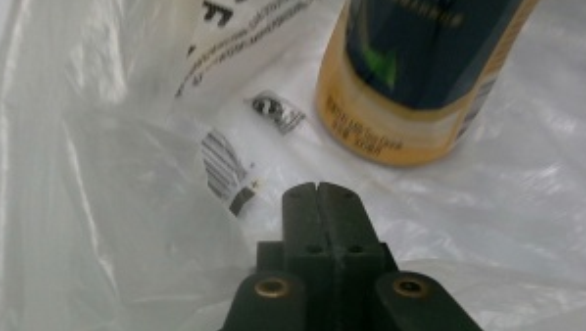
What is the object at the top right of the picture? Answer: A yellow and dark blue container
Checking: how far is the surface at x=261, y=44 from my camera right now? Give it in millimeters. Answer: Close to 184mm.
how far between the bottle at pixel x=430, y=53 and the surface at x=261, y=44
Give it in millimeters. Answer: Straight line: 81mm.
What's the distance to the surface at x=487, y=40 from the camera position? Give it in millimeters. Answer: It's roughly 124mm from the lens.
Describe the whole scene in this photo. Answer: A black gripper reaches in from the bottom edge over a surface of crinkled, translucent white plastic. Printed black markings show on the plastic at the left, and a small shiny packet-like piece lies near the middle. A yellow container with a dark label stands at the upper right.
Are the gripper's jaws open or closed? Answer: The gripper's jaws are closed.
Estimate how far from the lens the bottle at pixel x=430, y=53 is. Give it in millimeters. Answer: The depth is 127mm.
